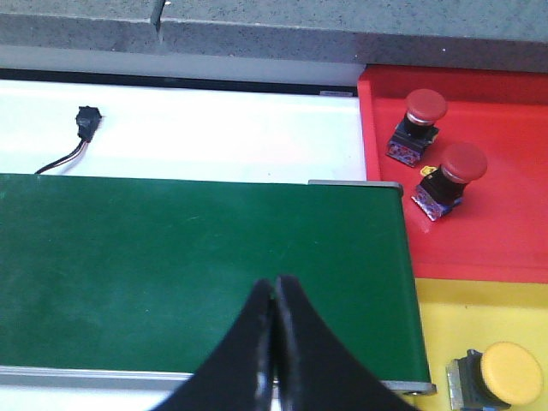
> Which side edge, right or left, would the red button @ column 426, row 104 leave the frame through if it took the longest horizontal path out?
left
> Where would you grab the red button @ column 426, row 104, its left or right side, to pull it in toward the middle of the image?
left
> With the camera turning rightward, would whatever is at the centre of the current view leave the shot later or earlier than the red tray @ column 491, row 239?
earlier
